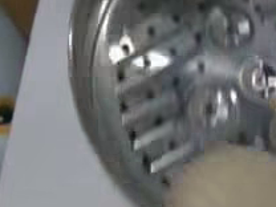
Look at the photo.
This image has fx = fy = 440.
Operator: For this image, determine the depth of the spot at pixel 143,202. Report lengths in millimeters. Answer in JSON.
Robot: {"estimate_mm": 293}
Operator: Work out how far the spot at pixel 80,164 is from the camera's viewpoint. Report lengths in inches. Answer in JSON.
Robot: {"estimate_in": 20}
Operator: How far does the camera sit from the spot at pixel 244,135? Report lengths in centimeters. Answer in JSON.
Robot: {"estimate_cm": 36}
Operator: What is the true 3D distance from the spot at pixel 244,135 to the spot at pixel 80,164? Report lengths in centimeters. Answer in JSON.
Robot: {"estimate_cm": 22}
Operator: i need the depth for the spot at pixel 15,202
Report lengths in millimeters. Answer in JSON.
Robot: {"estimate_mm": 511}
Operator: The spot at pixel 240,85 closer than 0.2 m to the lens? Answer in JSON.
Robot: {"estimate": false}
